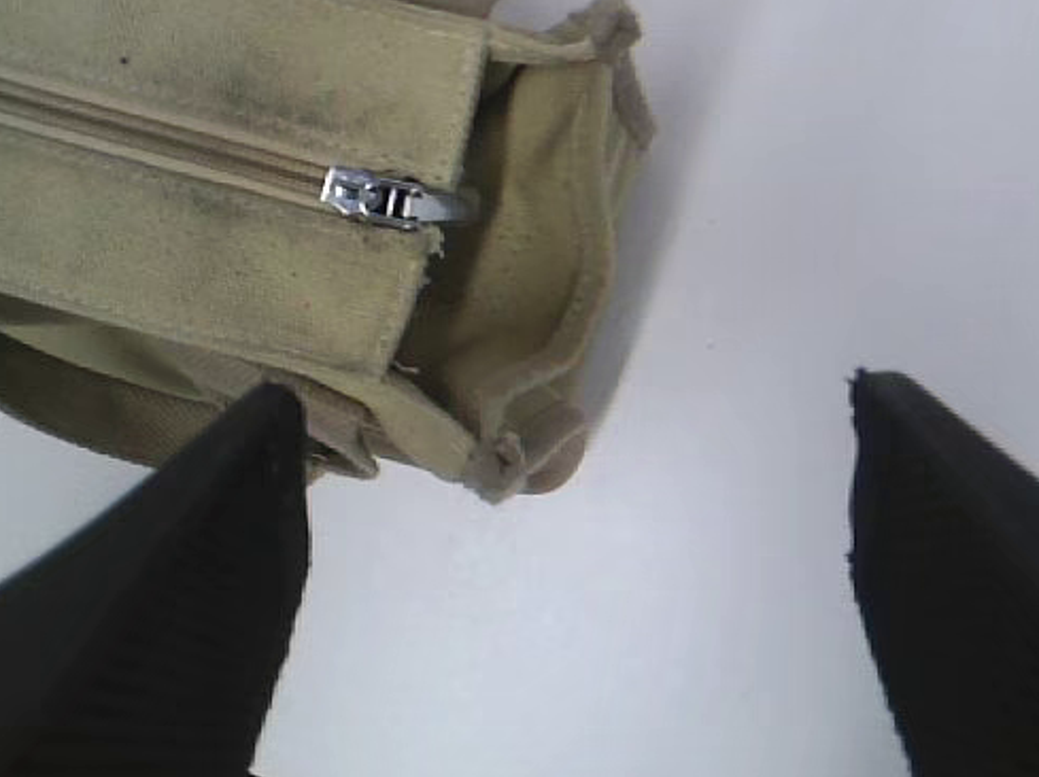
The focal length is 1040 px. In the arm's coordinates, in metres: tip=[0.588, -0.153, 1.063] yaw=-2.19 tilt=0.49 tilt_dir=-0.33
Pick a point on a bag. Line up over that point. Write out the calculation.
Bag: at (205, 173)
Spot straight below the gripper: (676, 340)
Error right in the image ~ -0.102 m
Error up in the image ~ 0.048 m
Image right, in the arm's axes = (cos(yaw), sin(yaw)) = (cos(-2.19), sin(-2.19)) = (-0.580, -0.814)
Image up, in the arm's axes = (-sin(yaw), cos(yaw)) = (0.814, -0.580)
Move = error right * image right + error up * image up = -0.102 * (-0.580, -0.814) + 0.048 * (0.814, -0.580) = (0.098, 0.055) m
Target = tip + move = (0.588, -0.153) + (0.098, 0.055) = (0.686, -0.098) m
Length of the move = sqrt(0.098**2 + 0.055**2) = 0.112 m
Lined up before the move (within 0.02 m)? 0.112 >= 0.02, so no
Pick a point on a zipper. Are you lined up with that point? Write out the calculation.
Zipper: at (383, 200)
Spot straight below the gripper: (676, 340)
Error right in the image ~ -0.060 m
Error up in the image ~ 0.041 m
Image right, in the arm's axes = (cos(yaw), sin(yaw)) = (cos(-2.19), sin(-2.19)) = (-0.580, -0.814)
Image up, in the arm's axes = (-sin(yaw), cos(yaw)) = (0.814, -0.580)
Move = error right * image right + error up * image up = -0.060 * (-0.580, -0.814) + 0.041 * (0.814, -0.580) = (0.068, 0.025) m
Target = tip + move = (0.588, -0.153) + (0.068, 0.025) = (0.656, -0.128) m
Length of the move = sqrt(0.068**2 + 0.025**2) = 0.072 m
Lined up (within 0.02 m)? 0.072 >= 0.02, so no
